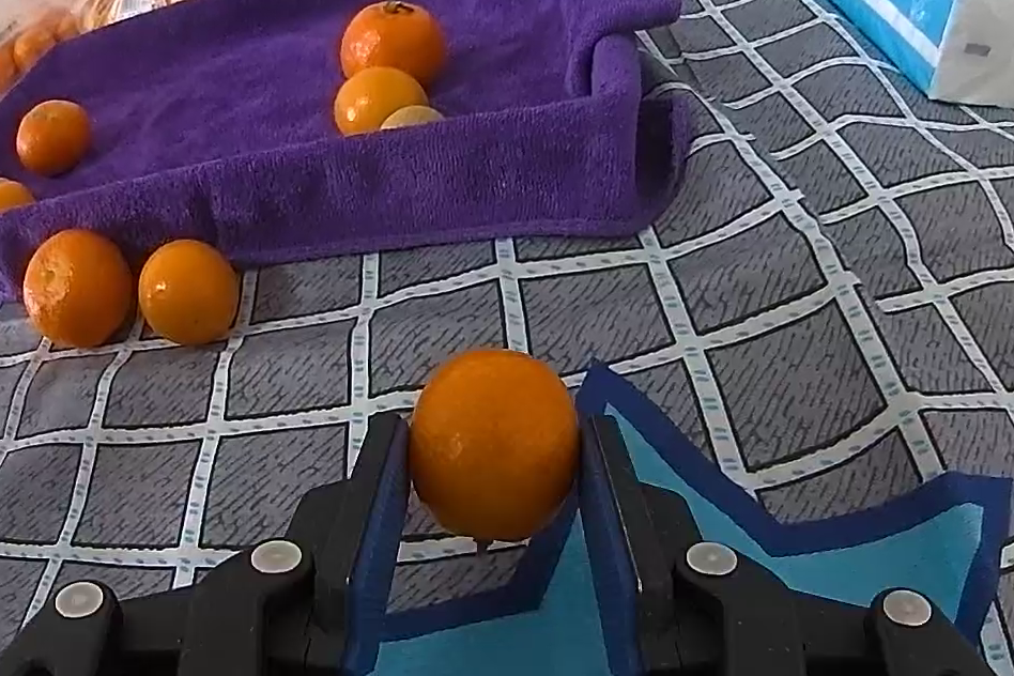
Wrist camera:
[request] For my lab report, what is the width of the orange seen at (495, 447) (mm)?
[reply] 29 mm.
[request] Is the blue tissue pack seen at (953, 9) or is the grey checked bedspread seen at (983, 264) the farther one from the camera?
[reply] The blue tissue pack.
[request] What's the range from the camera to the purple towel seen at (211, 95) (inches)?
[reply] 12.0 in.
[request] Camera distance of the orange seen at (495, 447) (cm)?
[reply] 10.3 cm.
